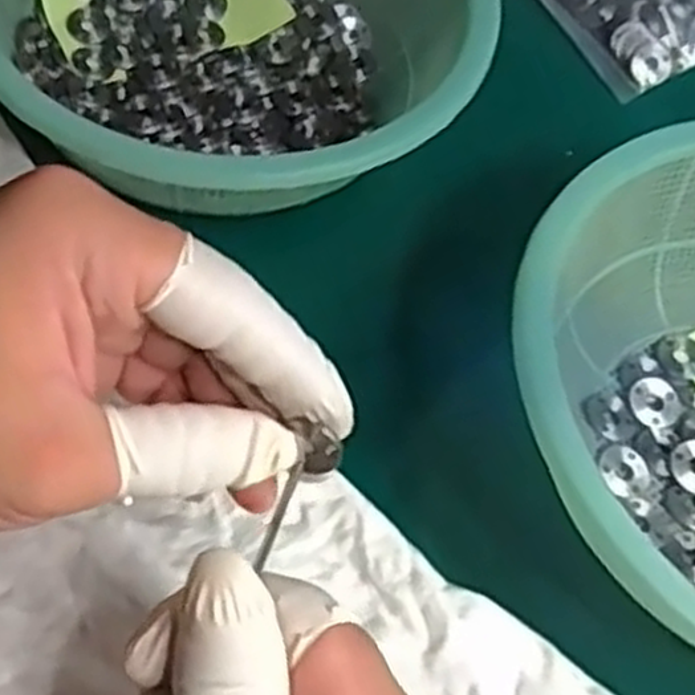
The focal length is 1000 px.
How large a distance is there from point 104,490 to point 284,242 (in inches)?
6.29

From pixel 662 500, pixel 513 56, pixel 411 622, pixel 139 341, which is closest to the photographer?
pixel 139 341

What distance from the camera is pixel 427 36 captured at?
386mm

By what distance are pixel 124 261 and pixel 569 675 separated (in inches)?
6.96

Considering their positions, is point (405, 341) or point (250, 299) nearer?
point (250, 299)

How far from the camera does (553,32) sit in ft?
1.492

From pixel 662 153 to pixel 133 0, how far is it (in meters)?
0.207

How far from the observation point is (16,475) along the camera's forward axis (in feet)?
0.674

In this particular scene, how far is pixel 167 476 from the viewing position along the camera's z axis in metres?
0.226

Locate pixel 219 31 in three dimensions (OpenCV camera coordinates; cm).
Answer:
(-5.2, -12.8, 39.5)

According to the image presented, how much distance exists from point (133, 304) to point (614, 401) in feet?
0.616

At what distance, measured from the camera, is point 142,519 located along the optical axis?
0.988 ft

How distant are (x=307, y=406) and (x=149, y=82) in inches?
7.61

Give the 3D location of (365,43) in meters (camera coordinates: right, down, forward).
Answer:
(0.006, -0.124, 0.410)

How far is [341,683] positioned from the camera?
0.206 m

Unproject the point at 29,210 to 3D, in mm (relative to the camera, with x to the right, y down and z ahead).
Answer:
(-70, -30, 212)

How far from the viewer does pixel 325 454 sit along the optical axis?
24.8 cm

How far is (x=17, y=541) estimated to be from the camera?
28.9cm

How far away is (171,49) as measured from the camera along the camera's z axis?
0.386 metres

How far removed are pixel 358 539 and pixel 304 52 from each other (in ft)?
0.669

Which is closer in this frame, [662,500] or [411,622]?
[411,622]

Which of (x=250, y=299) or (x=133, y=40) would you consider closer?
(x=250, y=299)

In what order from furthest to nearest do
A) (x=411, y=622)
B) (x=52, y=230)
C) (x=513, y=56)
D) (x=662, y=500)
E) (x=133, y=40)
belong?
1. (x=513, y=56)
2. (x=133, y=40)
3. (x=662, y=500)
4. (x=411, y=622)
5. (x=52, y=230)
